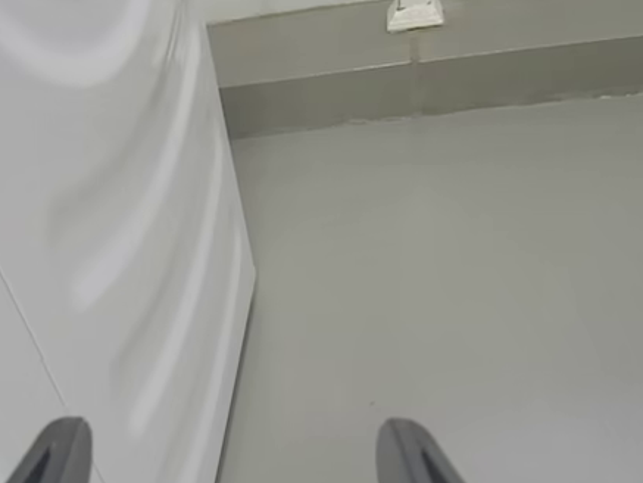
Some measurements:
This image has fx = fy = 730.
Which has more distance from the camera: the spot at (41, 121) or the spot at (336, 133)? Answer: the spot at (336, 133)
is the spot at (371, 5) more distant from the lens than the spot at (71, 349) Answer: yes
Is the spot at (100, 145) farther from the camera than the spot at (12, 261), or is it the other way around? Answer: the spot at (100, 145)
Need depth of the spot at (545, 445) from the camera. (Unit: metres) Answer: 0.587 meters
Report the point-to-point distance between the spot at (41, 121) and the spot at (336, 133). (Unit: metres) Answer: 0.790 meters
